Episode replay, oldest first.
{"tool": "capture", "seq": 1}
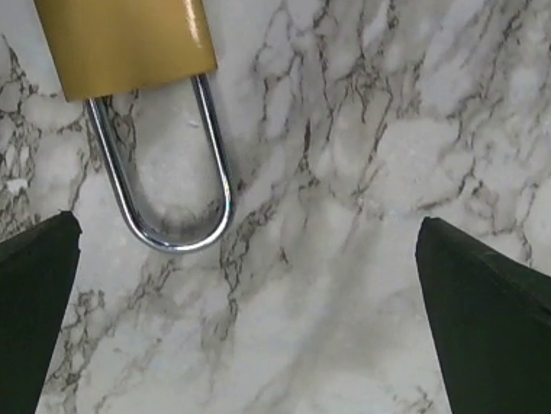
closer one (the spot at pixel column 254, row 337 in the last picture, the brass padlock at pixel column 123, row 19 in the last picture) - the brass padlock at pixel column 123, row 19 in the last picture
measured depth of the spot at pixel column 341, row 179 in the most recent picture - 23.1 cm
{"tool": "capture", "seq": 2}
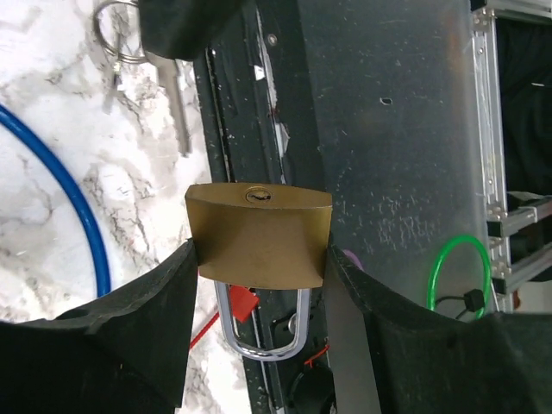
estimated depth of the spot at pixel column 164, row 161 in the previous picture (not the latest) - 22.6 cm
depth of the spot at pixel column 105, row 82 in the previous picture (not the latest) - 19.7 cm
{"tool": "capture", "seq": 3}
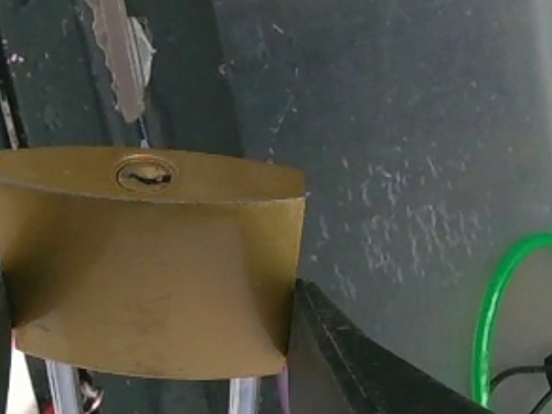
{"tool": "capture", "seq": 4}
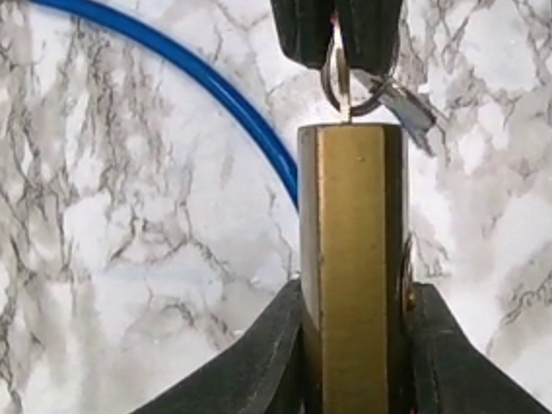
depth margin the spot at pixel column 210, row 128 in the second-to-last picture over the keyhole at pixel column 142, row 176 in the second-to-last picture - 27.1 cm
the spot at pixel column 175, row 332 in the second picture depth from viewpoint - 10.4 cm
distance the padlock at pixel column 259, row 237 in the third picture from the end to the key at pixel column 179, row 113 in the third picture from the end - 25.2 cm
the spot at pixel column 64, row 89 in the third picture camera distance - 33.8 cm
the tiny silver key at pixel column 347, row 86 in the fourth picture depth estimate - 11.3 cm
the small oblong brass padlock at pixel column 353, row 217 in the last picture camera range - 9.2 cm
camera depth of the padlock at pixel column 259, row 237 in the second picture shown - 13.0 cm
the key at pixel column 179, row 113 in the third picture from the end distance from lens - 33.8 cm
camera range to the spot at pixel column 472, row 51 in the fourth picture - 41.3 cm
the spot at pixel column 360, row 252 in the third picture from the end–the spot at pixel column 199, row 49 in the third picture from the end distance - 41.7 cm
